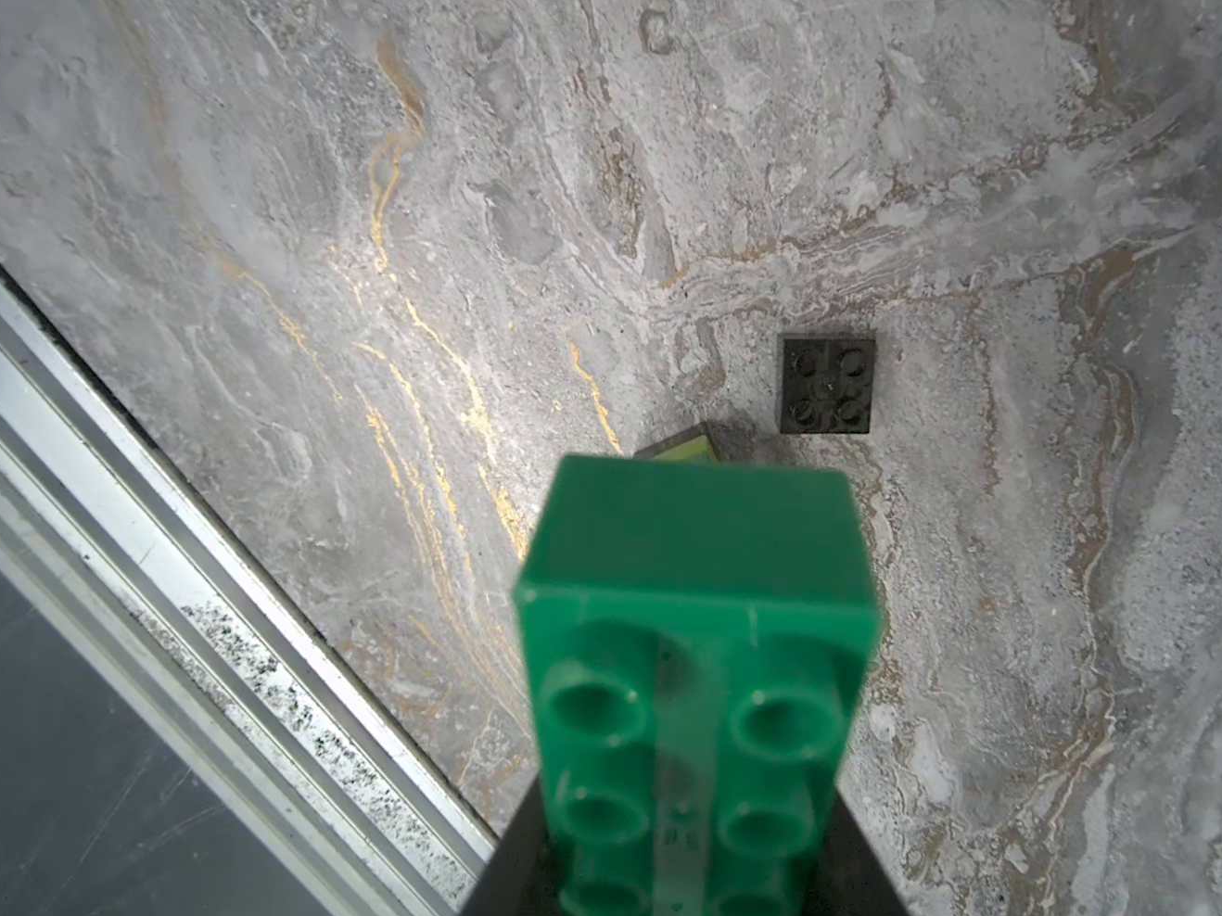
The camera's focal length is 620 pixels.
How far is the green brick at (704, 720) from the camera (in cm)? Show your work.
Real span ~ 2.8 cm
Opposite edges: (532, 707), (847, 731)
Span in pixels = sqrt((847 - 532)**2 + (731 - 707)**2) = 316 px
Depth = focal length * real span / span in pixels = 620 * 2.8 / 316 = 5.5 cm
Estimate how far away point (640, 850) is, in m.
0.07
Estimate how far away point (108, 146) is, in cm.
22.2
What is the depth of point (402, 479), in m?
0.25
